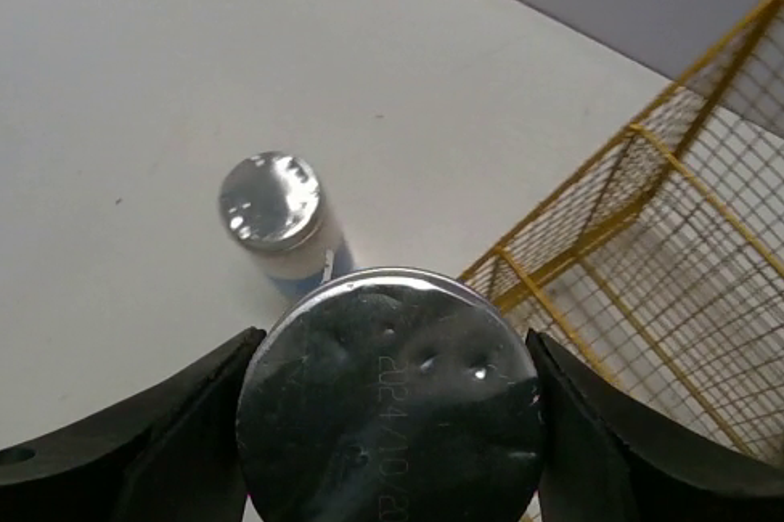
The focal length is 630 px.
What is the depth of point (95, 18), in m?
0.586
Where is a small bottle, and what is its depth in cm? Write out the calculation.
Pixel: (275, 211)
Edges: (239, 244), (327, 200)
Size in the image = √((327 − 239)² + (244 − 200)²) = 98 px
True size ≈ 5.4 cm
Distance from the camera = focal length × true size ÷ size in the image = 630 × 5.4 ÷ 98 = 34.7 cm
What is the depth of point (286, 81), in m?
0.550
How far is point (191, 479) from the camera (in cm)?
10.0
